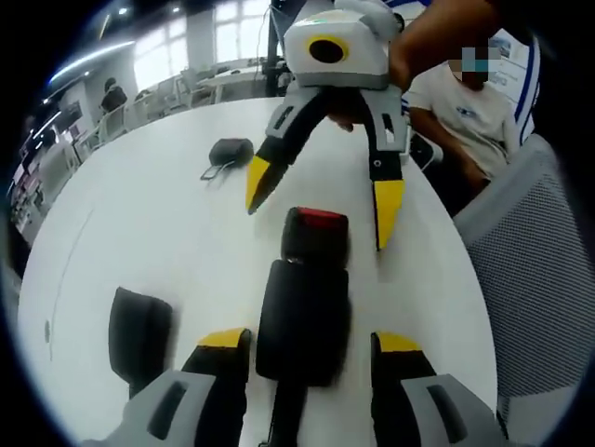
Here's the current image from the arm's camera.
<question>What depth does the camera see the surface at (368,101) at, in mm? Format: JSON</question>
<answer>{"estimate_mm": 123}</answer>
<question>How far does the surface at (414,213) lie from the point of view of this shot, in mm? Format: JSON</question>
<answer>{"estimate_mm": 200}</answer>
<question>How far does the camera sit from the surface at (204,258), in mm? Format: JSON</question>
<answer>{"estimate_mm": 154}</answer>
<question>Please report the distance between the lens and the surface at (361,362). (in mm) Format: JSON</question>
<answer>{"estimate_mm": 112}</answer>
